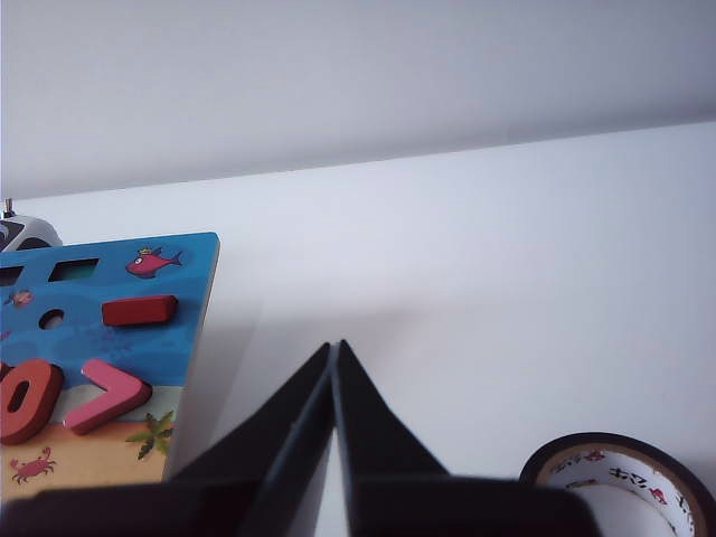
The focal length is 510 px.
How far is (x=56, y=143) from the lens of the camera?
576 mm

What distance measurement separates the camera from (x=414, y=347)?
28.6cm

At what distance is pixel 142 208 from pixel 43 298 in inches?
9.80

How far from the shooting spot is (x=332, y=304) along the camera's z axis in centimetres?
33.1

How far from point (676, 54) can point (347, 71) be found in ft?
1.07

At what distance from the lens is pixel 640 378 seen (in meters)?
0.25

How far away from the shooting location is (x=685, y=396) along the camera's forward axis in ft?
0.77

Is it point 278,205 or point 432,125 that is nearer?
point 278,205

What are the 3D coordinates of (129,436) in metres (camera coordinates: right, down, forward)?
(-0.101, 0.073, 0.220)

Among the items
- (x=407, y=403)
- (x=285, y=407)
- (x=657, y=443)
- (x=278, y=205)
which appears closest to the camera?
(x=285, y=407)

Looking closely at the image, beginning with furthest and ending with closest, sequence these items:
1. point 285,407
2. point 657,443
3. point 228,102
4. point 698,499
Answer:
point 228,102, point 657,443, point 698,499, point 285,407

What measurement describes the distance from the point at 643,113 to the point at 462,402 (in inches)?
17.36

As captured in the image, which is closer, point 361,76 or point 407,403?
point 407,403

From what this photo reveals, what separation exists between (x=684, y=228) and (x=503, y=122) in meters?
0.24

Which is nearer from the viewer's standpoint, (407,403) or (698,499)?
(698,499)

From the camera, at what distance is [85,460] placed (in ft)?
0.70

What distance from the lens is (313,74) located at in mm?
528

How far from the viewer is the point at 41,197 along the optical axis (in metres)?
0.61

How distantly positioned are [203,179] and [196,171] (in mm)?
11

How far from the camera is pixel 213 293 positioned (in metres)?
0.36

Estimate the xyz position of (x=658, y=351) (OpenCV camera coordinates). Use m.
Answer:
(0.150, 0.043, 0.260)

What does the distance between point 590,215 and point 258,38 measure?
358 mm

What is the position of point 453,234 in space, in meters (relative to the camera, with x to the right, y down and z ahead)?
(0.069, -0.025, 0.391)
